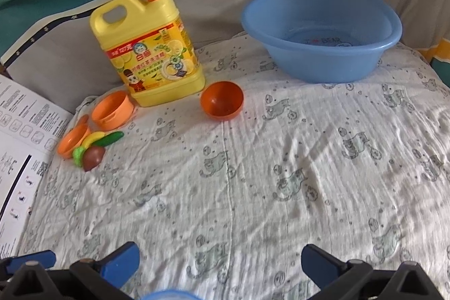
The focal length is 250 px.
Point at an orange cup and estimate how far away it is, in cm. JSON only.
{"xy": [222, 101], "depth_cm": 38.0}
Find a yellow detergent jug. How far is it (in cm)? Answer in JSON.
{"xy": [148, 46], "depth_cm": 35.7}
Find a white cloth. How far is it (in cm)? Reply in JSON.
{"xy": [366, 170], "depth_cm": 26.0}
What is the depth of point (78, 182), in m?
0.42
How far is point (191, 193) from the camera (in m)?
0.32
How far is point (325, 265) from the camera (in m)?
0.10
